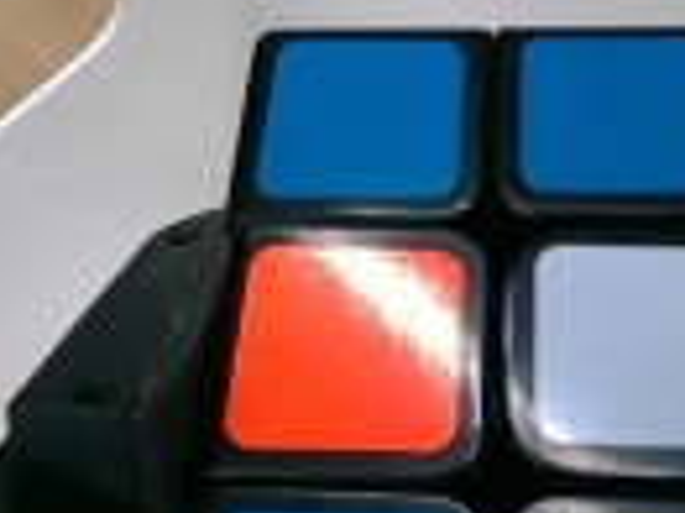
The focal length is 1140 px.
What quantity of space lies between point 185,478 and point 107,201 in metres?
0.18

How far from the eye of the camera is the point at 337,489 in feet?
0.24

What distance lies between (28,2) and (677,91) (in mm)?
289

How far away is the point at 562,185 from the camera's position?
0.08 m

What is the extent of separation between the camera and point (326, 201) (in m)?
0.09

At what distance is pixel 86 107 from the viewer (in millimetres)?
227

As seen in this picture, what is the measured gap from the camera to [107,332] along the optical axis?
80mm

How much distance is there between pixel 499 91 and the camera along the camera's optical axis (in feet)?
0.30

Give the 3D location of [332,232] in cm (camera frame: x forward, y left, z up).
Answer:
(8.6, 0.0, 0.2)

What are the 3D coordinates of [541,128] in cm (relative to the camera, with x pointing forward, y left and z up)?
(8.8, -1.6, 1.0)

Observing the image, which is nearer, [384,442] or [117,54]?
[384,442]

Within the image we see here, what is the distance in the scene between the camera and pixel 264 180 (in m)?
0.09

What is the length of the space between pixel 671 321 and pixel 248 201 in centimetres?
3.3

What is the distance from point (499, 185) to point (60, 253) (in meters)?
0.17

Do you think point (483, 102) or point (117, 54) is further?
point (117, 54)

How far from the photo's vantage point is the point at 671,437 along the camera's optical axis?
0.07 metres

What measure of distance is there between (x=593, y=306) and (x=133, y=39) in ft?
0.53

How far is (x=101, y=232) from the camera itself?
0.25 metres

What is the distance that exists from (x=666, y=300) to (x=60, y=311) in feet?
0.65

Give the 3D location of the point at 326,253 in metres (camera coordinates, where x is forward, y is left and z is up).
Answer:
(0.085, 0.001, 0.000)
